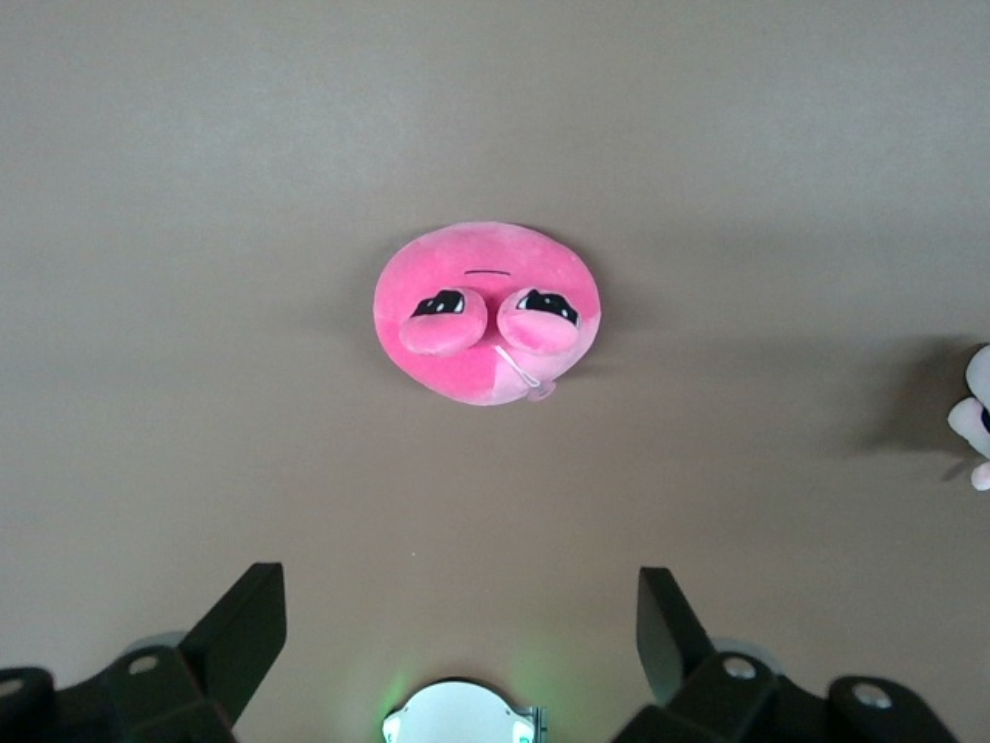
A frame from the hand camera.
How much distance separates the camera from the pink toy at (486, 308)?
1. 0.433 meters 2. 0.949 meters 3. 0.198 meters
1

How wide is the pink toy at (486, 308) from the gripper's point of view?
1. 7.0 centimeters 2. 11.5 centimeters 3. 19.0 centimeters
3

